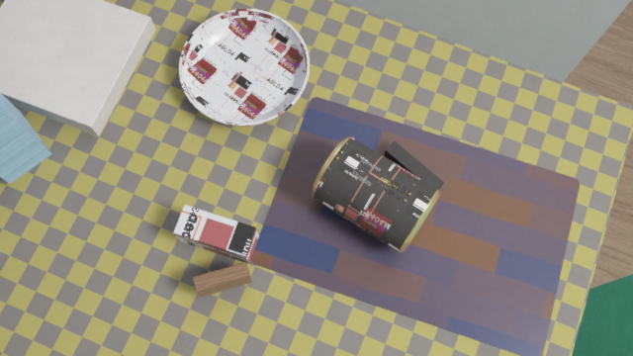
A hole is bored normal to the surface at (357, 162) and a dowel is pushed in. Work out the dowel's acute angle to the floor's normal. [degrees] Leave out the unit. 10
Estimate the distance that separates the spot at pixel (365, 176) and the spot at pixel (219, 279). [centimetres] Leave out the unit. 17.2
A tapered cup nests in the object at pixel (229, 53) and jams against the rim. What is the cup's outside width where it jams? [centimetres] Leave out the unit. 13.9
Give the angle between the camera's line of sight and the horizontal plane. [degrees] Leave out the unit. 72
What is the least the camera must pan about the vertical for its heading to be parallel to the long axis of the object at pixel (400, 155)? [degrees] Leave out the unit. 50
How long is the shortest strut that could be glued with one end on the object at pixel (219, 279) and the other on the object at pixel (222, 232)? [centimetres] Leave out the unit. 0.5
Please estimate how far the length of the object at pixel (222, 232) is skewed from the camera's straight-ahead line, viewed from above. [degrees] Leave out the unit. 75
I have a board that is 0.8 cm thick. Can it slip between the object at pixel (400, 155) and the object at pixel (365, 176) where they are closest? yes
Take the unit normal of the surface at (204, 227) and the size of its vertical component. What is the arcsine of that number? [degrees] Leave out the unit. 90
